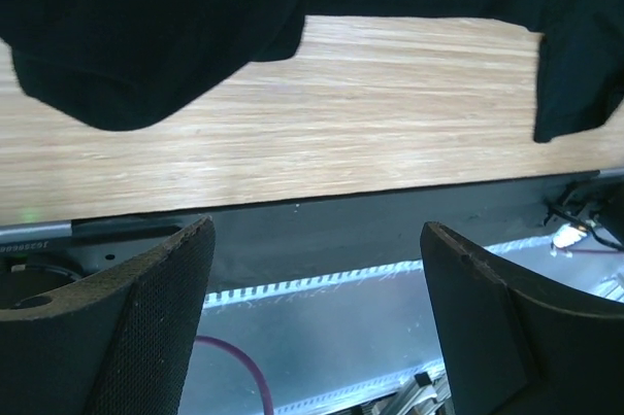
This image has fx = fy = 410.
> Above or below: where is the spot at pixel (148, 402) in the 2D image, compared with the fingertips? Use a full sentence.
In the 2D image, the spot at pixel (148, 402) is below the fingertips.
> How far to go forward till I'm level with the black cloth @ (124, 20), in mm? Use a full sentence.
Measured along the approach axis, the fingertips are short of the black cloth by 23 mm.
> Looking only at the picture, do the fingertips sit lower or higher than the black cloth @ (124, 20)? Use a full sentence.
In the picture, the fingertips appear lower than the black cloth @ (124, 20).
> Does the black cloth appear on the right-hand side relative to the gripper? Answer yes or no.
No.
